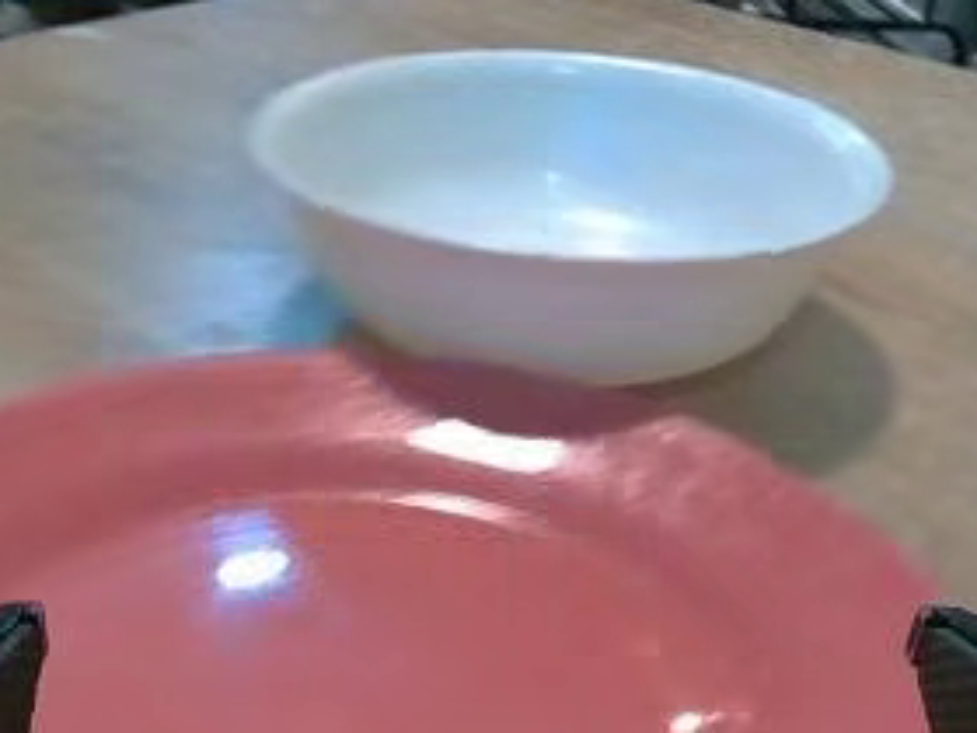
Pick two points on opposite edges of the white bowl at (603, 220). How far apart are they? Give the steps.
True size ~ 12.7 cm
Endpoints: (271, 182), (836, 248)
Size in the image = sqrt((836 - 271)**2 + (248 - 182)**2) = 569 px
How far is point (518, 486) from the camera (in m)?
0.273
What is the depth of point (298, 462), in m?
0.277
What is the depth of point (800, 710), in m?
0.223
